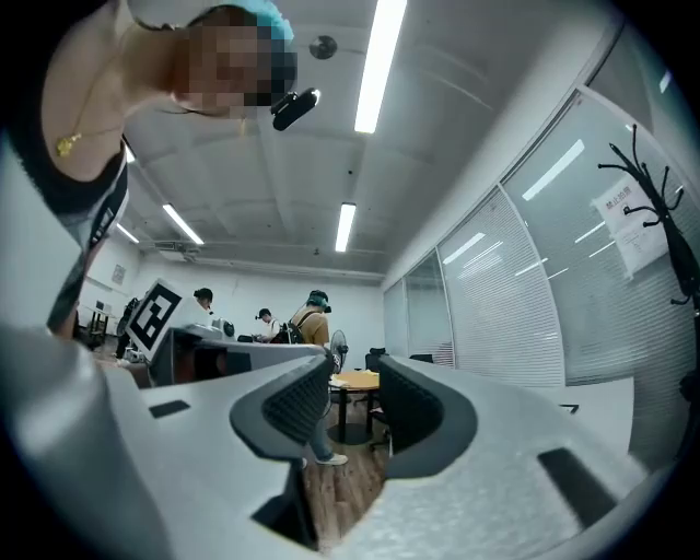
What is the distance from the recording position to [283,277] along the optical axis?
159.11 inches

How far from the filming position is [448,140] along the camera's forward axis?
160.5 cm

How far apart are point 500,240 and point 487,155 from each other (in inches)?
33.67

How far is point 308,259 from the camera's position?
13.677 feet

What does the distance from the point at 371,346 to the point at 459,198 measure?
330.5cm

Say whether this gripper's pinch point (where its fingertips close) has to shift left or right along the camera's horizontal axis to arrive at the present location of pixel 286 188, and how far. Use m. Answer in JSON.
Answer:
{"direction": "left", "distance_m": 1.238}

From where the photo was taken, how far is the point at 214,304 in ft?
11.66

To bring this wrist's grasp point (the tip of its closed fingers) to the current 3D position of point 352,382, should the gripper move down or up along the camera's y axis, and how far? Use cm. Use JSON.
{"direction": "down", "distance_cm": 118.9}

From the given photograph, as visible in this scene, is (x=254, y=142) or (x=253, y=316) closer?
(x=254, y=142)

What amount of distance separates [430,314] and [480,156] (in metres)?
1.97

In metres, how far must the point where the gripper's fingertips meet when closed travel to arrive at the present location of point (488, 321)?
1.64

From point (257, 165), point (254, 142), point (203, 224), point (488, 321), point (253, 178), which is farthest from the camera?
point (203, 224)

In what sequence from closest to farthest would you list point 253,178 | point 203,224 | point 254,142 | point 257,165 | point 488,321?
1. point 488,321
2. point 254,142
3. point 257,165
4. point 253,178
5. point 203,224

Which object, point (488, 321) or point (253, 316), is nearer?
point (488, 321)

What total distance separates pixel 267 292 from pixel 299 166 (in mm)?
2957

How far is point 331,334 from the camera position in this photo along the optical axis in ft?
11.78

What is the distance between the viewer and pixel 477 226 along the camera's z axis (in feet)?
4.45

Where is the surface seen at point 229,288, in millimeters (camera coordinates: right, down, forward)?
(-3280, 400, 3771)

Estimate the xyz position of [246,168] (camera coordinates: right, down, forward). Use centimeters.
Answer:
(-187.2, -185.5, 232.7)

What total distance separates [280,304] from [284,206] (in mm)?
2267

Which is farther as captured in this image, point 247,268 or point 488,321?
point 247,268

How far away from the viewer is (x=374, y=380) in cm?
170.7

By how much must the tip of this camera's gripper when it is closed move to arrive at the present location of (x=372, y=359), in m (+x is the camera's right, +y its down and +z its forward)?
(0.430, 1.736, 3.053)

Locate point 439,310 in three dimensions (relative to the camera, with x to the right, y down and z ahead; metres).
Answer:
(1.098, 0.465, 1.900)

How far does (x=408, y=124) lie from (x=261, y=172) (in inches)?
97.80

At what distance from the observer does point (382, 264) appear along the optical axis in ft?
14.01

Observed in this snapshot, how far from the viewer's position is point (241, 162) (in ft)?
7.21
